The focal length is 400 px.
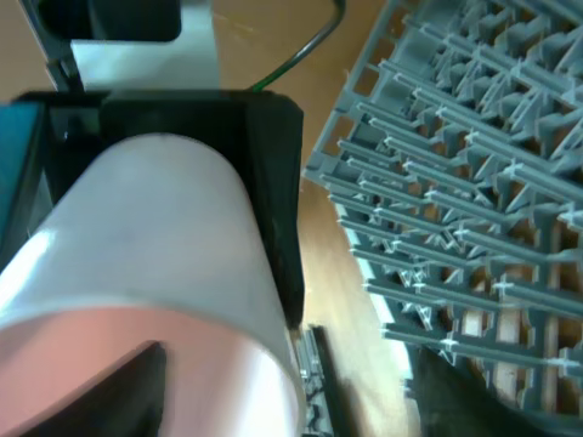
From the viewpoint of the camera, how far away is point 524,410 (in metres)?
0.280

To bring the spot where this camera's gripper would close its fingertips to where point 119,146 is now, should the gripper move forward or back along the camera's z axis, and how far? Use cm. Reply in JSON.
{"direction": "forward", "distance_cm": 2.6}

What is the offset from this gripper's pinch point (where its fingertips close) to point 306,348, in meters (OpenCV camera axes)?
(0.025, 0.169, 0.521)

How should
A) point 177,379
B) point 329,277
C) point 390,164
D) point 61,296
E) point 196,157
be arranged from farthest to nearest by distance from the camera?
point 329,277 > point 390,164 > point 196,157 > point 177,379 > point 61,296

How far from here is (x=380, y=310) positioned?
44.3 centimetres

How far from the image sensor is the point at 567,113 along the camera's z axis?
0.315 metres

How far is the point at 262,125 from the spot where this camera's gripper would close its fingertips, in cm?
7.7

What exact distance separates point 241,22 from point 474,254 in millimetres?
561

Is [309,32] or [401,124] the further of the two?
[309,32]

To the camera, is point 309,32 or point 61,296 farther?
point 309,32

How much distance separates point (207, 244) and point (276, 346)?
0.082ft

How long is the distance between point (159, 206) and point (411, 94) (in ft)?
1.675

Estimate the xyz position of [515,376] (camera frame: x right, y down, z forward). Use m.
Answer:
(0.168, 0.119, 0.295)

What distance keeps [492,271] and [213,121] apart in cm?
28.6

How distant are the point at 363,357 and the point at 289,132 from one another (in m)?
0.428

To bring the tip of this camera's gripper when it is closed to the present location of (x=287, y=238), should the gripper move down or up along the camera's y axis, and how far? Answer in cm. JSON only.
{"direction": "up", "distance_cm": 2.9}

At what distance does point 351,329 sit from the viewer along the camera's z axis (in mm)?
539

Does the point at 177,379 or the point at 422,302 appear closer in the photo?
the point at 177,379

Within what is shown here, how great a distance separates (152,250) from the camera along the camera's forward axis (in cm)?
7.5

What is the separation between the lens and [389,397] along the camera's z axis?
1.420ft

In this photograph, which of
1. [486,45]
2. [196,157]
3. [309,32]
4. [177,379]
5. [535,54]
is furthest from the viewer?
[309,32]

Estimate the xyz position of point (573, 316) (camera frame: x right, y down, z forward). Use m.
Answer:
(0.183, 0.063, 0.255)

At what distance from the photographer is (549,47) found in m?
0.341

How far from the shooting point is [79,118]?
14.1 centimetres

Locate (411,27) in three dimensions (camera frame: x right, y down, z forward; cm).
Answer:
(15.0, -24.0, 49.1)

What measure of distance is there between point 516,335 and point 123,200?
32.5 cm

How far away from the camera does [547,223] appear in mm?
307
